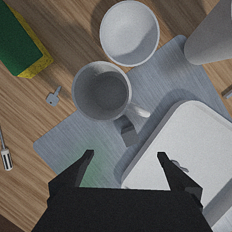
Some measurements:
(1) Report the distance the tray at <203, 156> lies ahead of the fingertips along the gripper's heading. Report lengths in inches.
Solution: 3.2
(2) whats the distance to the bowl at <129, 33> from the gripper fingers
Report lengths in inches.
Solution: 7.5
(3) In this wrist-cam shot, is the mug at <103, 92> on the left or the right side of the fingers?
Solution: left
(4) How far should the fingers shift up or down, in the wrist frame, to be in line with the tray at <203, 156>? Report lengths in inches. Use signs: + is up.
Solution: -2.0
(5) What would it take, sideways and vertically, for the arm to point at the cube at <130, 136>? Report lengths in inches. Use signs: + is left and up.
Solution: [-0.3, 0.0]
(6) What distance is the sponge at <12, 40> from the robot's fingertips? Report lengths in inches.
Solution: 8.9
(7) How much left-right adjustment before the fingers are lined up with the tray at <203, 156>? Report lengths in inches. Use signs: + is left.
Solution: -6.2
(8) up or down in the cam view to aim at the key at <53, 97>
Solution: up
